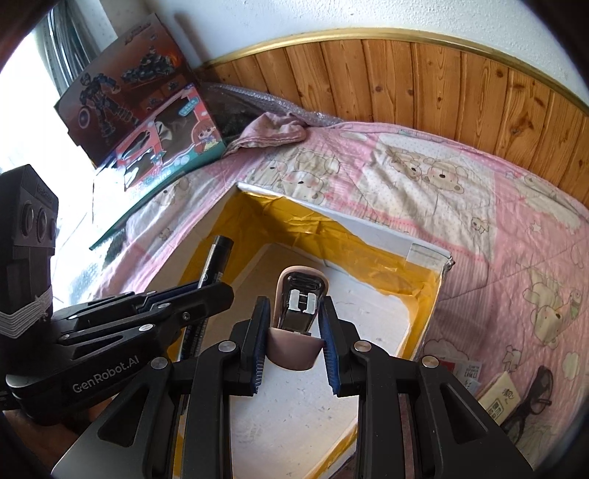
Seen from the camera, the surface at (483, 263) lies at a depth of 0.222 metres.
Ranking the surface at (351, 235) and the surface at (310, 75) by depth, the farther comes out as the surface at (310, 75).
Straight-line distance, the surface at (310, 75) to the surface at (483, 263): 0.492 metres.
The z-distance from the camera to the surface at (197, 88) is 0.491 metres.
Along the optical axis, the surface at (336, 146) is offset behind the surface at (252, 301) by 0.143 metres.
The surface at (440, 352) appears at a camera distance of 0.190 metres.
